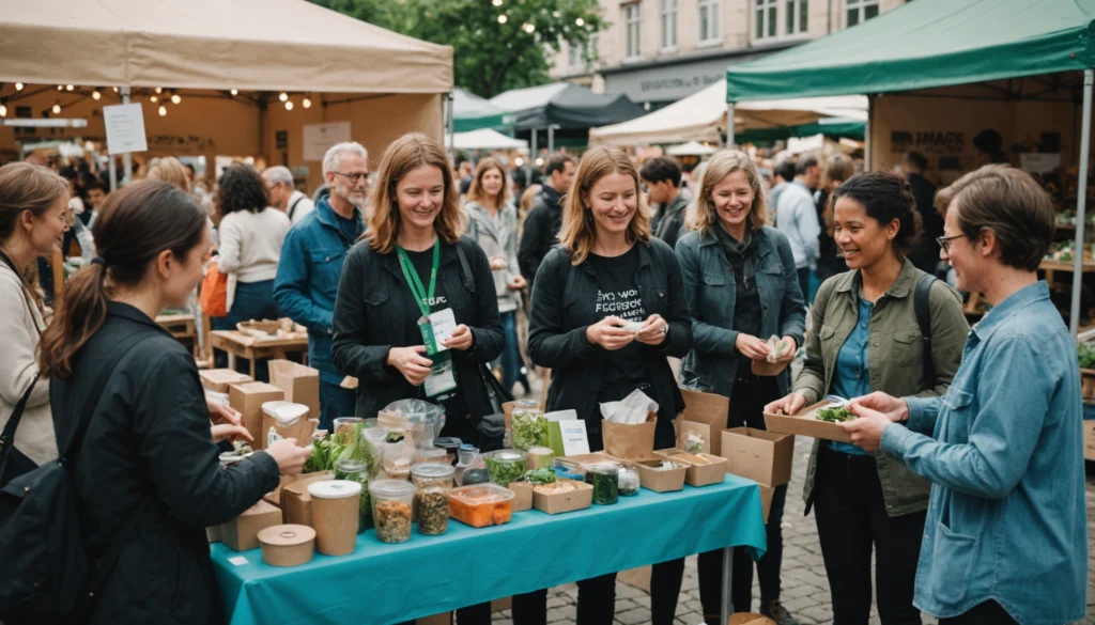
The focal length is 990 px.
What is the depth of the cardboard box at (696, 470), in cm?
303.3
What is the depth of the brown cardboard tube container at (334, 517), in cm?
236.1
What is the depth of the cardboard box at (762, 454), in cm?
321.5
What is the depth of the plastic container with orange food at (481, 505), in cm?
262.7
